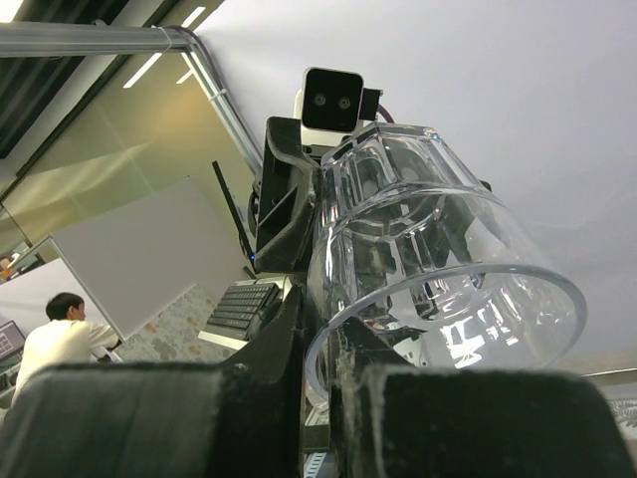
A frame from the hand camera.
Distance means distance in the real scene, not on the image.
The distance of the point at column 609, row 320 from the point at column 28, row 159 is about 4.14 m.
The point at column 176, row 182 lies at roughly 2.87 m from the camera.
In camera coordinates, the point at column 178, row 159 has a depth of 2.78 m.
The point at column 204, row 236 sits 2.66 m from the camera.
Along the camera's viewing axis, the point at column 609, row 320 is 0.66 m out.
